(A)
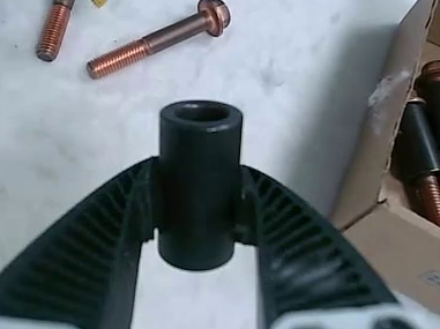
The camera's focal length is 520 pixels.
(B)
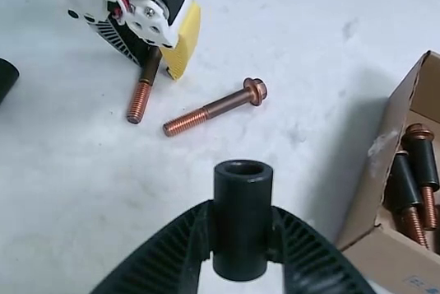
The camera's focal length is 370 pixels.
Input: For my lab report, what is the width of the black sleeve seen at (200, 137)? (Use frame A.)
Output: About 2.0 cm across.
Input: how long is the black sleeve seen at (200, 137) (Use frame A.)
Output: Somewhere around 4.3 cm.
